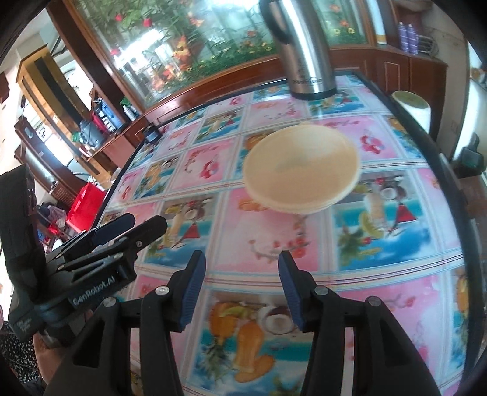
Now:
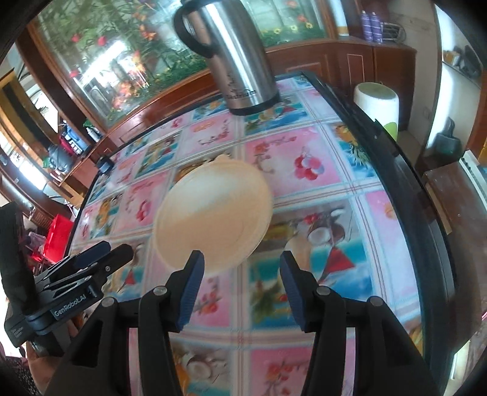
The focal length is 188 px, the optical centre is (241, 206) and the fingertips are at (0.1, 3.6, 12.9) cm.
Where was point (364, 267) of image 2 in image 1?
[423, 220]
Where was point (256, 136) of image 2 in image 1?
[323, 117]
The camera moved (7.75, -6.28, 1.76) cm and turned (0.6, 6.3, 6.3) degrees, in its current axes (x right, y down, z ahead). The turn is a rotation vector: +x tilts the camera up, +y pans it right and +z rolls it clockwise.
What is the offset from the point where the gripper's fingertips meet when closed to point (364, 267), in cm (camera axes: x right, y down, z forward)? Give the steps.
In image 1: (423, 220)
Lens distortion: too large to triangulate
Depth ≈ 14.5 cm
Right of the camera ≈ 11.7 cm
Down from the camera ≈ 5.8 cm
Offset = (right, down, depth) − fingertips = (11.7, 5.8, 14.5) − (0.1, 3.6, 12.9) = (11.6, 2.2, 1.6) cm
Would the fingertips close on that exact spot? no
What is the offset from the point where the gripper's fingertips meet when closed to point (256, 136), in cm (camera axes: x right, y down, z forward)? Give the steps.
In image 1: (323, 117)
Lens distortion: too large to triangulate
Depth ≈ 30.8 cm
Right of the camera ≈ 2.5 cm
Down from the camera ≈ -12.0 cm
Offset = (right, down, depth) − fingertips = (2.5, -12.0, 30.8) − (0.1, 3.6, 12.9) = (2.4, -15.6, 17.9) cm
Would the fingertips close on that exact spot? no
